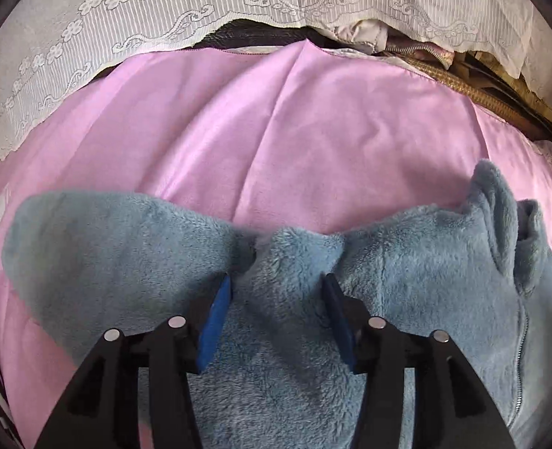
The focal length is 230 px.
Tell me the distance between the camera and the spot at pixel (278, 170). Measure in centimetres. Format: JSON

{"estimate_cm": 16.3}

Give the pixel coordinates of the fluffy blue jacket. Format: JSON

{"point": [406, 275]}

The spot at pixel (254, 124): more than 30 cm from the lens or not? Format: JSON

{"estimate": false}

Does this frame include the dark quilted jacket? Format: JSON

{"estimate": false}

